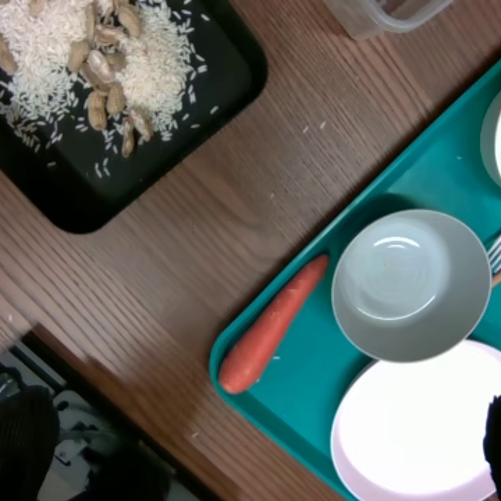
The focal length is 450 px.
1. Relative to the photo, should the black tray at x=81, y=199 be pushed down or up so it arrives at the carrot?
Down.
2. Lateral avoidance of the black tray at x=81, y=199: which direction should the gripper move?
Right.
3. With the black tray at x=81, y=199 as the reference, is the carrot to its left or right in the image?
Right.
